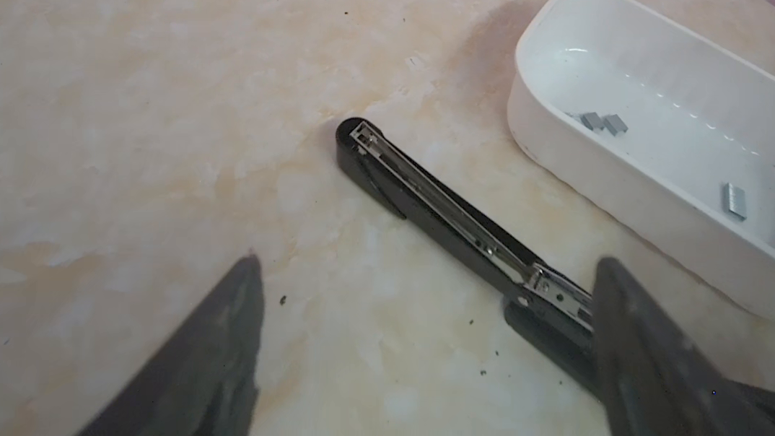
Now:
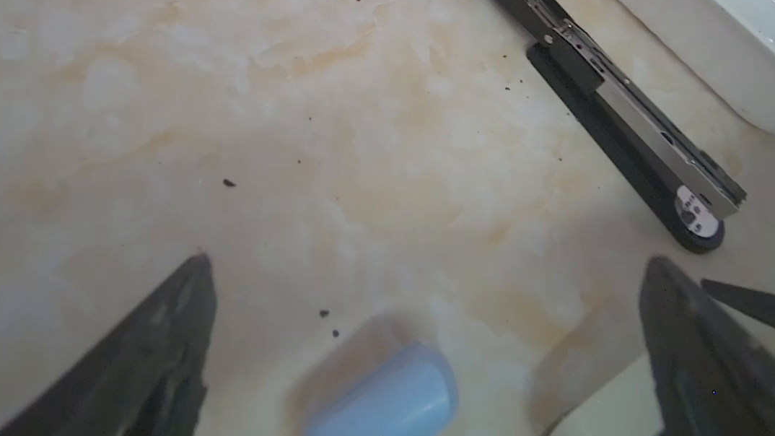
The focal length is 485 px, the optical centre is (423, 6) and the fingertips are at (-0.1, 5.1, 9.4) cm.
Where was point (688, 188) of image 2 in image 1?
out of view
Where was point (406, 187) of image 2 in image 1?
out of view
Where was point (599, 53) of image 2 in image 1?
[582, 296]
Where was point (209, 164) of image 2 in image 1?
out of view
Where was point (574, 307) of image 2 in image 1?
out of view
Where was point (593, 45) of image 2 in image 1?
[573, 289]
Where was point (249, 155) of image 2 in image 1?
out of view
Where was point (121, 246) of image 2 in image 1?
out of view
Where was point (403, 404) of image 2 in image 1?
out of view
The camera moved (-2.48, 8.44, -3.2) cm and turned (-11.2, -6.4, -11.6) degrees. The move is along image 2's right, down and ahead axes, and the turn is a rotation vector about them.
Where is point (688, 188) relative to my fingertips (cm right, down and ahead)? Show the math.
Match in image 1: out of view, so can't triangulate
Estimated depth ≈ 28.5 cm
Right of the camera ≈ 15.6 cm
Down from the camera ≈ 10.0 cm
Offset = (right, down, depth) - fingertips = (15.6, 10.0, 28.5) - (-0.1, 5.1, 9.4) = (15.7, 4.9, 19.1) cm
Would the fingertips close on that exact spot? no
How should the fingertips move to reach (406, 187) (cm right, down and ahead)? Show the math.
Match in image 1: out of view, so can't triangulate
Estimated depth ≈ 26.5 cm
Right of the camera ≈ -0.9 cm
Down from the camera ≈ 9.2 cm
Offset = (right, down, depth) - fingertips = (-0.9, 9.2, 26.5) - (-0.1, 5.1, 9.4) = (-0.8, 4.1, 17.1) cm
Would the fingertips close on that exact spot? no
